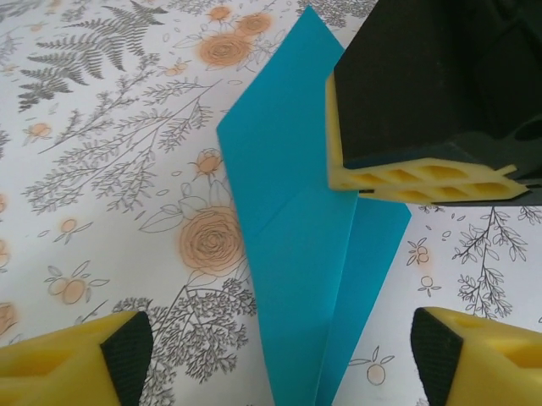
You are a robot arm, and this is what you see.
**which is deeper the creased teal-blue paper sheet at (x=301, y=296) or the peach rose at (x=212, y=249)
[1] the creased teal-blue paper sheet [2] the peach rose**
[2] the peach rose

